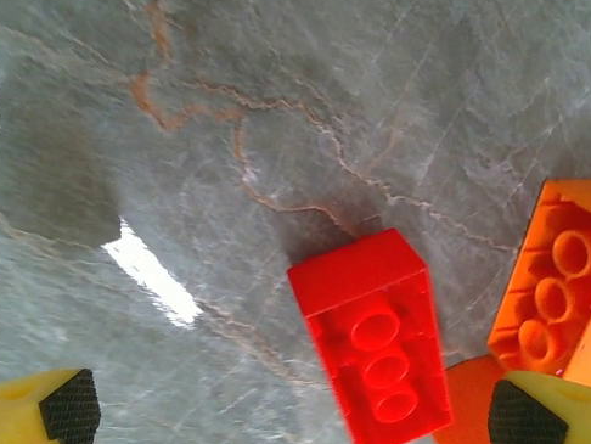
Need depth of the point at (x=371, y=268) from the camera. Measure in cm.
Approx. 11.7 cm

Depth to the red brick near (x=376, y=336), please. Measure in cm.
Approx. 12.3 cm

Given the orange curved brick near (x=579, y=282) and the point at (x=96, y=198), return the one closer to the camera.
The point at (x=96, y=198)

